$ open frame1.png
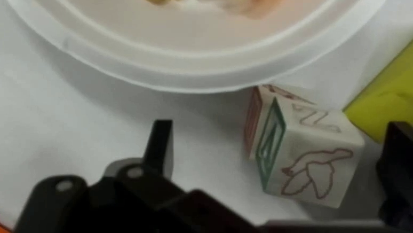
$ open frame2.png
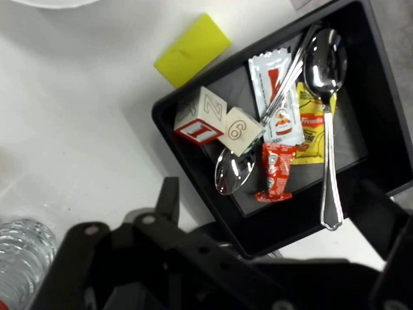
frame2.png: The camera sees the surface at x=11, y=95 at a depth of 27.2 centimeters.
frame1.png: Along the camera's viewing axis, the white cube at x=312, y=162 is 14.4 centimeters out.
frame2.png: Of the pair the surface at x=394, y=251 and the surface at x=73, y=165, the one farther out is the surface at x=73, y=165.
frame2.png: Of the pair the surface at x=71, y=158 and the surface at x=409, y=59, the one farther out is the surface at x=409, y=59.
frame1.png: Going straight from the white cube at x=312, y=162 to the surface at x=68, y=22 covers 9.9 centimeters.
